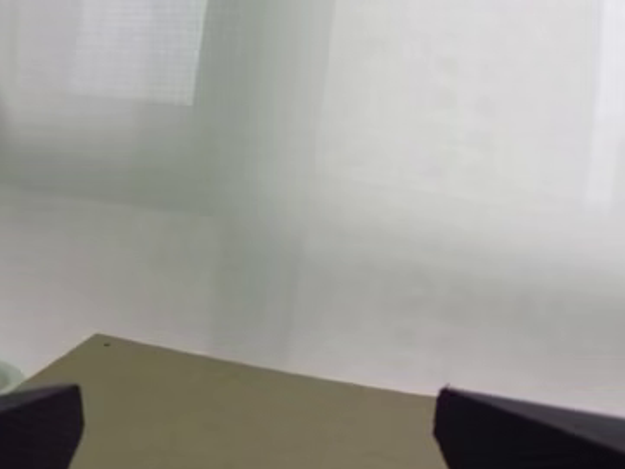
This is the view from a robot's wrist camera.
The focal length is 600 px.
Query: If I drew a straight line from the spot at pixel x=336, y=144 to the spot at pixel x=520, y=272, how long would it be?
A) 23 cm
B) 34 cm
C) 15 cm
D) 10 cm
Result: A
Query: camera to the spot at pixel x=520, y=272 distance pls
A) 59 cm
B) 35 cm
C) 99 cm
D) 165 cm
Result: A
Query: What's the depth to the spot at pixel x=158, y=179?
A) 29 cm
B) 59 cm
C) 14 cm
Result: B
